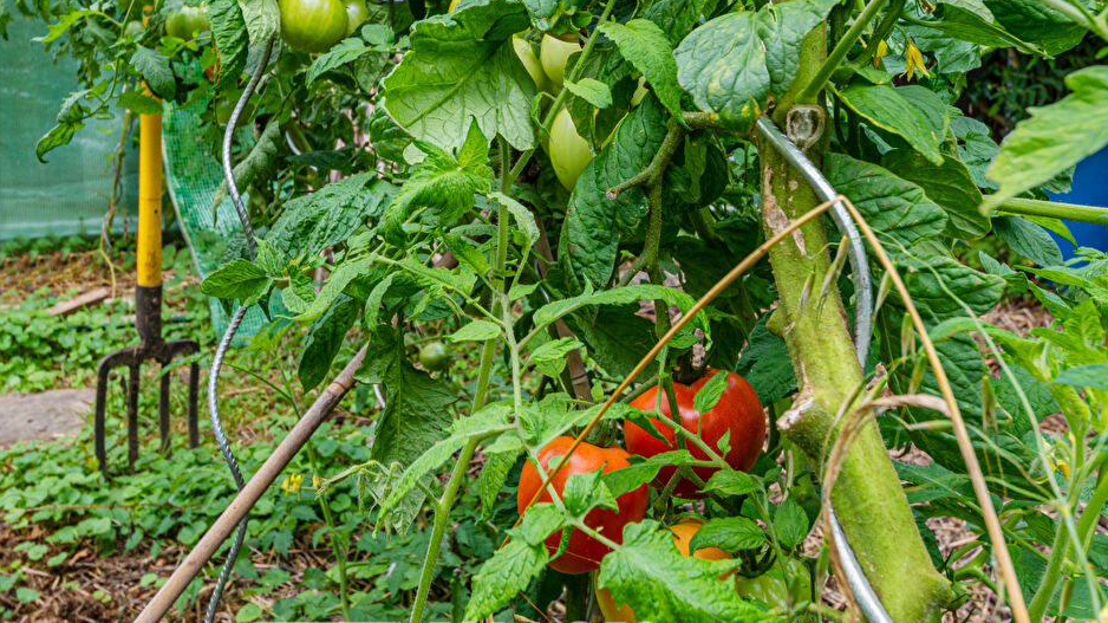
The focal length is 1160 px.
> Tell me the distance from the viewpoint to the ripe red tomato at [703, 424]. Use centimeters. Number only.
60.2
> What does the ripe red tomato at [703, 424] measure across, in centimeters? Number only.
7.4
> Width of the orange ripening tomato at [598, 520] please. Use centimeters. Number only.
6.9
